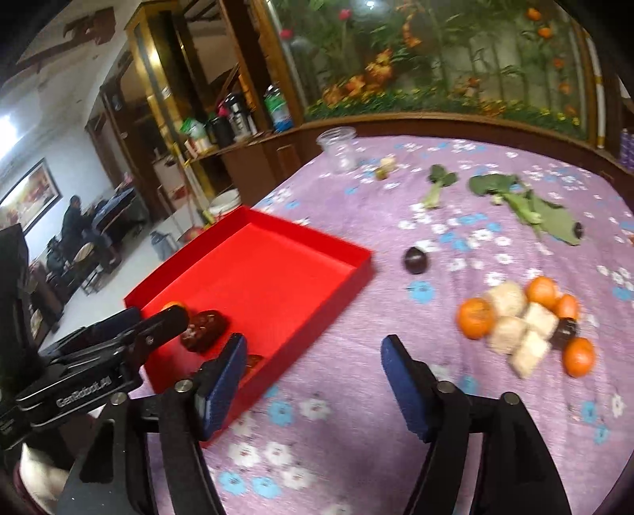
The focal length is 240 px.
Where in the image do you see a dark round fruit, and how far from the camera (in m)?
(415, 260), 0.225 m

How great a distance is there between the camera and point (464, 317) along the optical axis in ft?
0.53

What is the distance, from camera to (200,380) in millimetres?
76

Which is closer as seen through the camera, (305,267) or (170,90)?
(305,267)

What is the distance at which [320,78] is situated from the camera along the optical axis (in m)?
1.09

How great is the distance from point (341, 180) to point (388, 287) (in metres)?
0.29

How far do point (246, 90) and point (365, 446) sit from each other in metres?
1.92

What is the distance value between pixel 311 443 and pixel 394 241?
230 millimetres

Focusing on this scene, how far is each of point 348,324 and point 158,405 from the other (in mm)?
173

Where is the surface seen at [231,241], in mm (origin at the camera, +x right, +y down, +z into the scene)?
(-124, -48, 354)

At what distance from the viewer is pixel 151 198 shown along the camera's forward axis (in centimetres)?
289.2

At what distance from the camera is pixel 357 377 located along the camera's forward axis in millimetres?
174

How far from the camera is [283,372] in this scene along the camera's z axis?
0.618 ft

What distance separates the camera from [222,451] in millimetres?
147

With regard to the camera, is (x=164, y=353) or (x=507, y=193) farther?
(x=507, y=193)

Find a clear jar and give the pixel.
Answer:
[337, 149]

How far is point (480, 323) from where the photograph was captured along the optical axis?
0.15 metres

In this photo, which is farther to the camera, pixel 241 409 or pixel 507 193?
pixel 507 193

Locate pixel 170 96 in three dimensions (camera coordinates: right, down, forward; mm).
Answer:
(-1168, -1451, 1345)

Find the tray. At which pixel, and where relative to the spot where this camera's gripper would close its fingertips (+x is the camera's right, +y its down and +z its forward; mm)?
[357, 254], offset (43, -56, 113)
